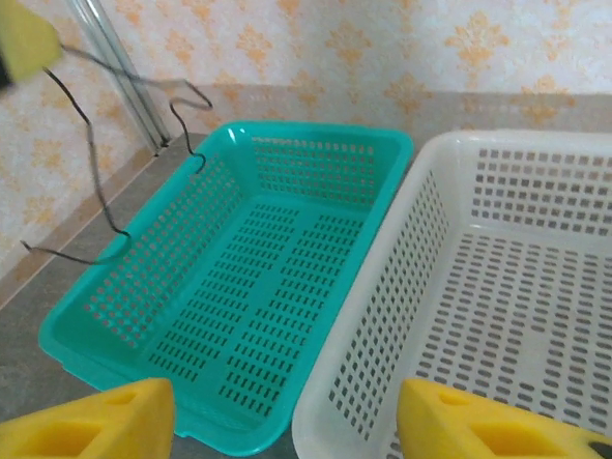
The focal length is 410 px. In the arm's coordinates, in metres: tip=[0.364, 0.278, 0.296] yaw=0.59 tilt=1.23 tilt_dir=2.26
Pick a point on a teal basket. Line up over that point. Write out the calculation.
Teal basket: pixel (222, 299)
Spot straight below the gripper: below the picture
Error right in the picture: about -0.148 m
Error up in the picture: about 0.242 m
Picture right, in the arm's axes = (cos(yaw), sin(yaw)) = (cos(0.59), sin(0.59)) = (0.831, 0.556)
Picture up, in the arm's axes = (-sin(yaw), cos(yaw)) = (-0.556, 0.831)
Move = error right * picture right + error up * picture up = -0.148 * (0.831, 0.556) + 0.242 * (-0.556, 0.831) = (-0.258, 0.119) m
New position = tip + move = (0.364, 0.278) + (-0.258, 0.119) = (0.106, 0.397) m
Distance to move = sqrt((-0.258)^2 + 0.119^2) = 0.284 m
Lined up before moving (within 0.02 m)? 0.284 >= 0.02, so no
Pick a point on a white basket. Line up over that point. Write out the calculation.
White basket: pixel (479, 295)
Spot straight below the gripper: below the picture
Error right in the picture: about 0.123 m
Error up in the picture: about 0.196 m
Picture right, in the arm's axes = (cos(yaw), sin(yaw)) = (cos(0.59), sin(0.59)) = (0.831, 0.556)
Picture up, in the arm's axes = (-sin(yaw), cos(yaw)) = (-0.556, 0.831)
Move = error right * picture right + error up * picture up = 0.123 * (0.831, 0.556) + 0.196 * (-0.556, 0.831) = (-0.007, 0.231) m
New position = tip + move = (0.364, 0.278) + (-0.007, 0.231) = (0.357, 0.509) m
Distance to move = sqrt((-0.007)^2 + 0.231^2) = 0.231 m
Lined up before moving (within 0.02 m)? 0.231 >= 0.02, so no
